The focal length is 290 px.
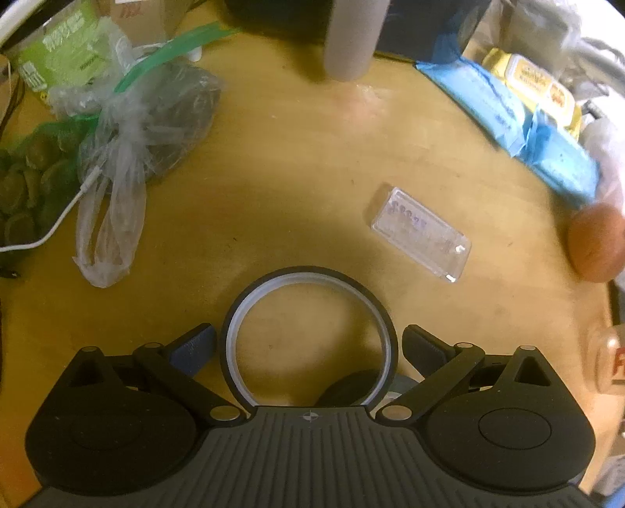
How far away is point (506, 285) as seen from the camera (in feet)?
0.60

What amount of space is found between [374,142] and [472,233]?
3.90 inches

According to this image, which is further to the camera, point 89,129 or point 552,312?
point 552,312

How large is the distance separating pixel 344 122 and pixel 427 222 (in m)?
0.10

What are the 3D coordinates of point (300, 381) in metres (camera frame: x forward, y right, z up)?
(0.153, -0.005, -0.068)

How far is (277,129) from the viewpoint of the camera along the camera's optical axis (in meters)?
0.19

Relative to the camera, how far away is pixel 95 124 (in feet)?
0.47

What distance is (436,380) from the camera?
7.2 centimetres

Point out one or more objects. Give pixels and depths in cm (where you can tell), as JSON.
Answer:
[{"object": "clear case", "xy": [422, 234]}, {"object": "table", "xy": [293, 176], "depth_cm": 18.2}, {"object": "tied plastic bag", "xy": [129, 156], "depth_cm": 15.2}]

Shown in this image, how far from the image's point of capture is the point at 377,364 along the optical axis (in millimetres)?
161

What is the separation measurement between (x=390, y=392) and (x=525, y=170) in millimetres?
244

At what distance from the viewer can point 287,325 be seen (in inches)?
6.30

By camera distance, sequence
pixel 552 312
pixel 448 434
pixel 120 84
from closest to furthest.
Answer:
pixel 448 434 → pixel 120 84 → pixel 552 312

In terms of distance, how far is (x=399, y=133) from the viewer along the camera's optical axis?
0.665ft

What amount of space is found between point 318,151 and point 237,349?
13.7 cm

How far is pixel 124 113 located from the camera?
14.4 centimetres

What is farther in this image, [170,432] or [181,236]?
[181,236]

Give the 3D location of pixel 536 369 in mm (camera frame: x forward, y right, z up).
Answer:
(69, 74, -36)
